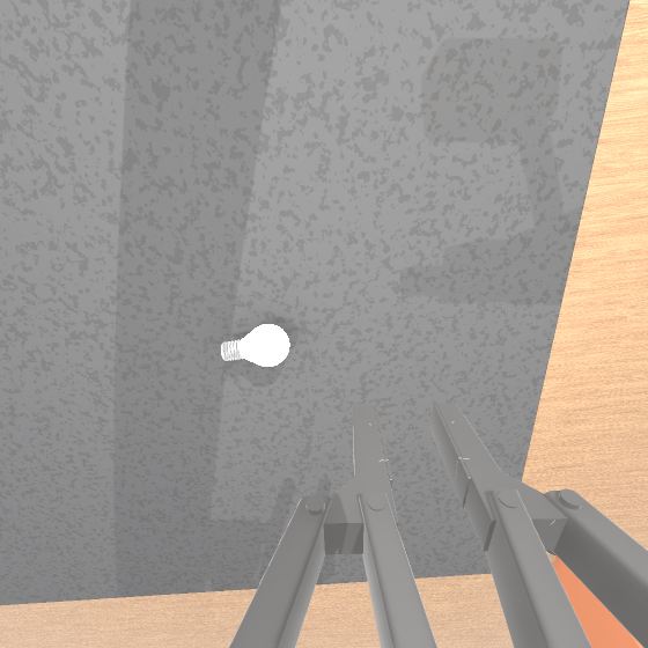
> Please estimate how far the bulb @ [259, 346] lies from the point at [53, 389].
7.3 inches
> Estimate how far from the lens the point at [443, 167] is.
7.6 inches
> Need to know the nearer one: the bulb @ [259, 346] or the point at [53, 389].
the bulb @ [259, 346]
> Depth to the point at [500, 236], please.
8.4 inches
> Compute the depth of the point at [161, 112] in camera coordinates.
7.1 inches
